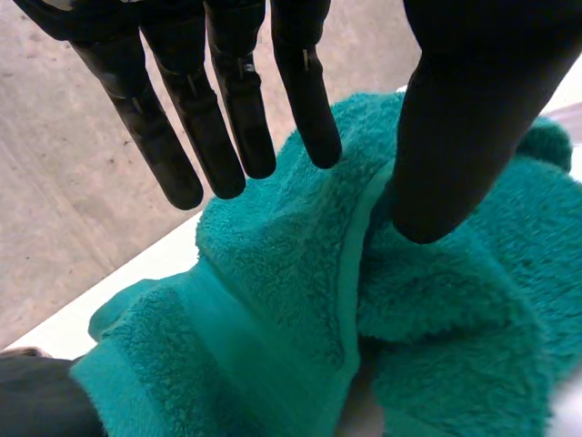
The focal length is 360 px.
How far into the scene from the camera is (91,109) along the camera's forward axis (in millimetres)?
567

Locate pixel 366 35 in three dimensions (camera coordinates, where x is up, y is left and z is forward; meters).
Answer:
(0.525, -0.209, 1.000)

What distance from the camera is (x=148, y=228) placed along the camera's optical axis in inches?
24.31

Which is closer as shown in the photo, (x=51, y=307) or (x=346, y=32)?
(x=51, y=307)

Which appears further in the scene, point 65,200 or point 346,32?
point 346,32

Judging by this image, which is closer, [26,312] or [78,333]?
[78,333]

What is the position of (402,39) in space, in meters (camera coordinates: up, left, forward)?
(0.569, -0.345, 1.108)

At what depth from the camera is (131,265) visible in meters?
0.561

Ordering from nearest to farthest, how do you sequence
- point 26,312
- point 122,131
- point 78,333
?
point 78,333
point 26,312
point 122,131

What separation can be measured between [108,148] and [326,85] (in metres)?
0.547

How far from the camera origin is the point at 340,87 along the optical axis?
0.931m

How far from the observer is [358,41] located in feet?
3.214

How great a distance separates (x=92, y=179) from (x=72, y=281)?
6.36 inches

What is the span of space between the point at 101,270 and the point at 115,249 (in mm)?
39

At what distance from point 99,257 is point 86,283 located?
0.044m

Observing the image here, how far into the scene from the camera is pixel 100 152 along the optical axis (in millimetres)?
574

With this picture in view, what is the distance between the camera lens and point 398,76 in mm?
1094

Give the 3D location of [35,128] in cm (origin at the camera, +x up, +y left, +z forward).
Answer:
(13.7, 37.8, 52.1)

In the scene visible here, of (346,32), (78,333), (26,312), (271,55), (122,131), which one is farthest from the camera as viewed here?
(346,32)

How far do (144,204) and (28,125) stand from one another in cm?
19.6

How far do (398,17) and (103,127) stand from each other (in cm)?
95.7

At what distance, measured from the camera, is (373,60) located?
1017mm

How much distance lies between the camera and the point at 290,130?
32.38 inches
